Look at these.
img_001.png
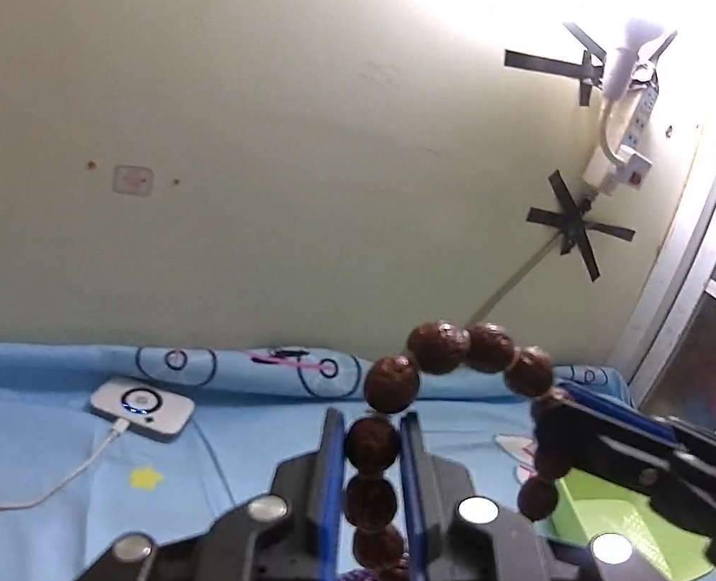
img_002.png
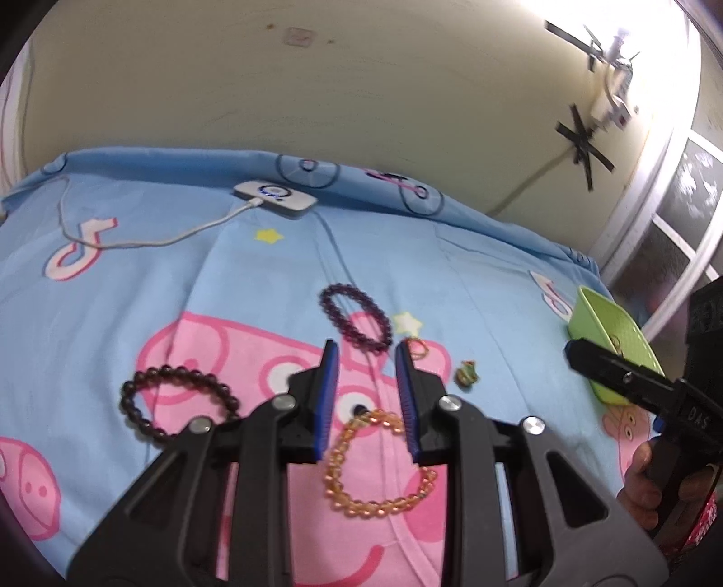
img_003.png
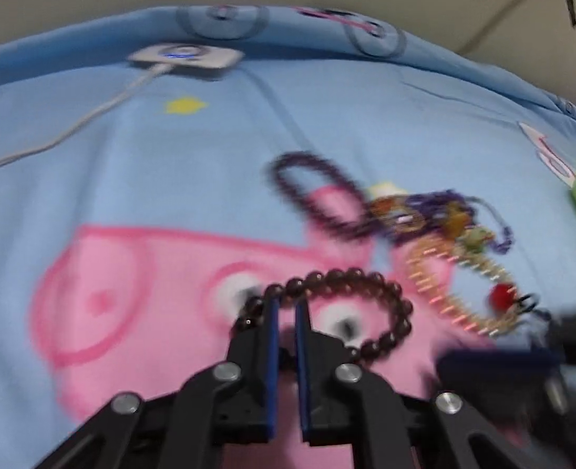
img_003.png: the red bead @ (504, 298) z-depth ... 15.0 centimeters
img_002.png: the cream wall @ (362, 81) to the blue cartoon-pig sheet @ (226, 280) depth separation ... 8.0 centimeters
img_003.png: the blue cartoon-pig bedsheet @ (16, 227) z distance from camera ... 13.1 centimeters
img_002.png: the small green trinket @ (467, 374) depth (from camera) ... 19.1 centimeters
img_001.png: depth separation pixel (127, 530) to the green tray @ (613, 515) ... 12.4 centimeters
